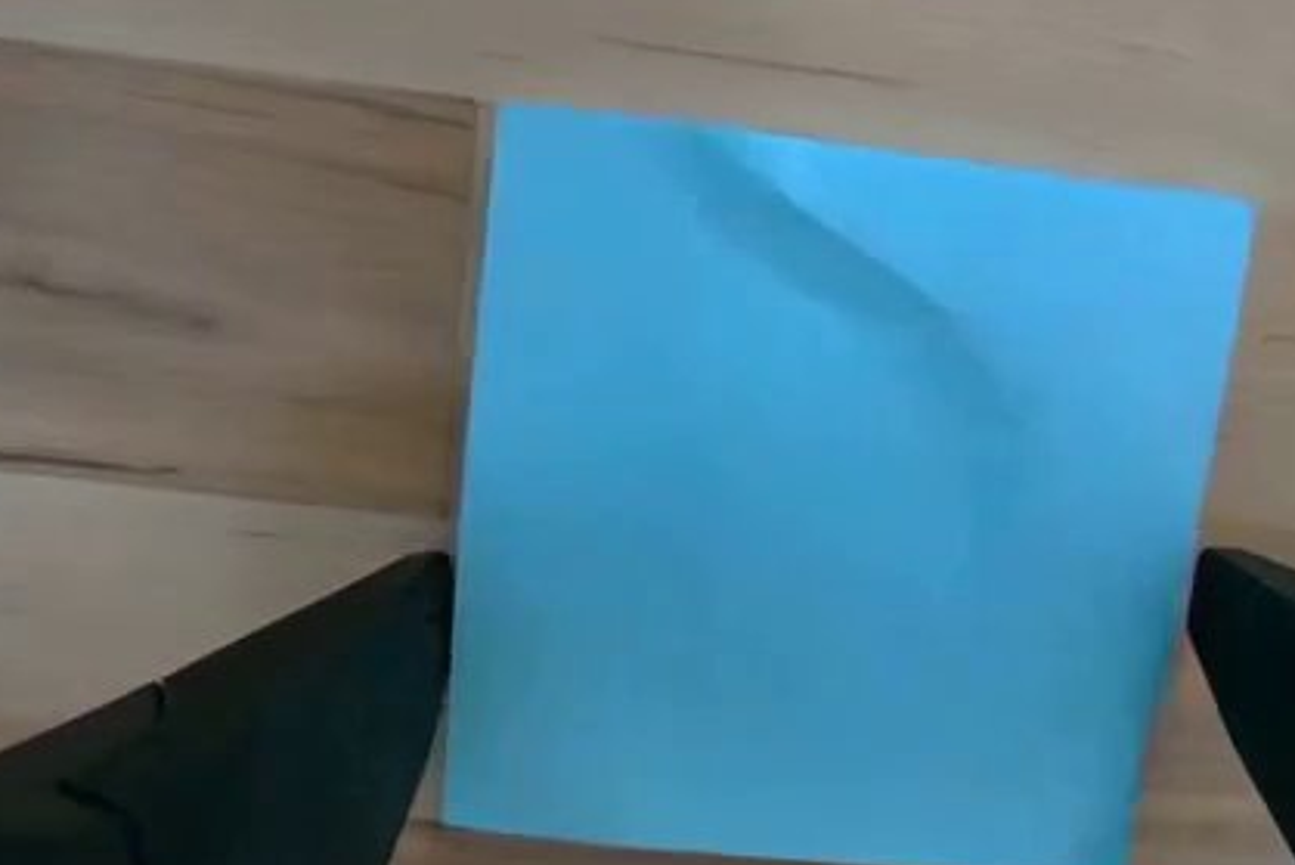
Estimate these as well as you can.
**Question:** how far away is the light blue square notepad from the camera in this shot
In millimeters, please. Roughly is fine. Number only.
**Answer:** 103

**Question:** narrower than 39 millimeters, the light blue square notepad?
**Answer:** No

